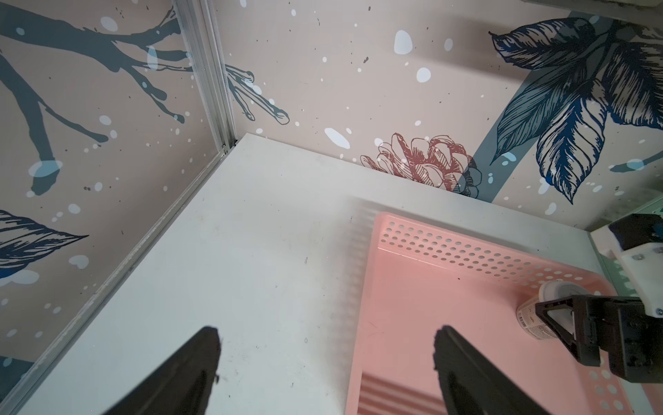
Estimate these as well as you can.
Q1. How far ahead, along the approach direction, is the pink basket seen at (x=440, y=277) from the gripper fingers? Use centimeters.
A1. 23.4 cm

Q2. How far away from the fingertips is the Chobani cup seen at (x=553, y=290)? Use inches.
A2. 15.0 in

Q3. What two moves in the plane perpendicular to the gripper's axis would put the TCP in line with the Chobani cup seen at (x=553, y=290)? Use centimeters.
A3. 30.6 cm right; 15.3 cm down

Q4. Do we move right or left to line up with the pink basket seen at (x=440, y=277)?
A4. Right

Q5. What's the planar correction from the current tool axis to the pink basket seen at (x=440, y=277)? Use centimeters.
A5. 19.1 cm right; 19.5 cm down

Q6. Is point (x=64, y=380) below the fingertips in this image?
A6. Yes

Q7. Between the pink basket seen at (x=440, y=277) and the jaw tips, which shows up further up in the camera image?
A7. The pink basket seen at (x=440, y=277)

